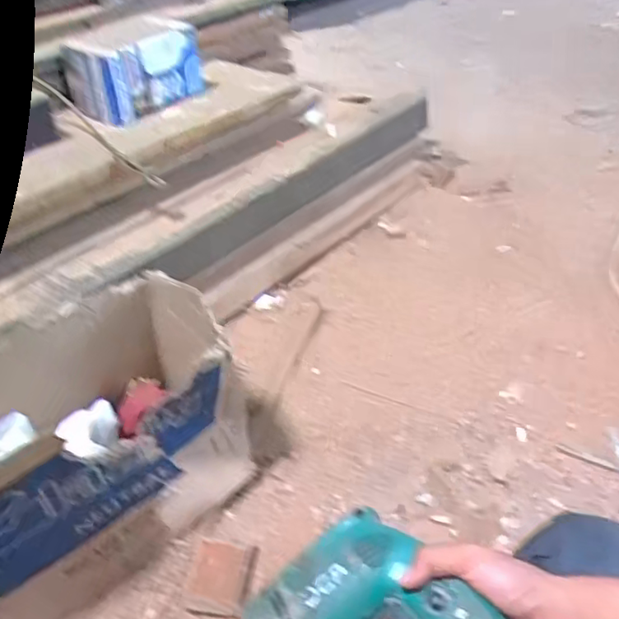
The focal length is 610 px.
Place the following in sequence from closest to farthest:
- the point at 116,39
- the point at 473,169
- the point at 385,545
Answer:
the point at 385,545 < the point at 116,39 < the point at 473,169

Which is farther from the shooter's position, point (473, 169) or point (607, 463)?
point (473, 169)

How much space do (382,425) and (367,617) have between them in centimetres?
38.5

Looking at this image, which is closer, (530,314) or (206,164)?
(530,314)

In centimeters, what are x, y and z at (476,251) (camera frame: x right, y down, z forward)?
(32.3, -11.2, 118.5)

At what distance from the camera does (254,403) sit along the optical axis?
87.8 cm

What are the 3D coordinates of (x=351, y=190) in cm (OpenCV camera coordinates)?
(8.7, -24.5, 126.3)

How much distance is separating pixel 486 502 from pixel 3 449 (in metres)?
0.545

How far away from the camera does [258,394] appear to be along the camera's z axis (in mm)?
893

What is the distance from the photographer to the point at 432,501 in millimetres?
738

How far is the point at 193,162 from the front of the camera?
1.243 metres

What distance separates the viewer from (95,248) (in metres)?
1.016

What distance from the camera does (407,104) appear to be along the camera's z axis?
1406mm

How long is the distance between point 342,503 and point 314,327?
1.148ft

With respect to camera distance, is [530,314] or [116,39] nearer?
[530,314]

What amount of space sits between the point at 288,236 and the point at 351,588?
0.768 metres

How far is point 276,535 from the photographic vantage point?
0.713 meters

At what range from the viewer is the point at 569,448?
78.7cm

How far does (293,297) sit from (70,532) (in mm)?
591

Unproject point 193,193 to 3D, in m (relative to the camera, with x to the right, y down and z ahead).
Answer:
(-0.211, -0.211, 1.119)

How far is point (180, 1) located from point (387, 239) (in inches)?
32.76

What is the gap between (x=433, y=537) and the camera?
27.70 inches

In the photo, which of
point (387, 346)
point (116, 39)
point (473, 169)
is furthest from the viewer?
point (473, 169)
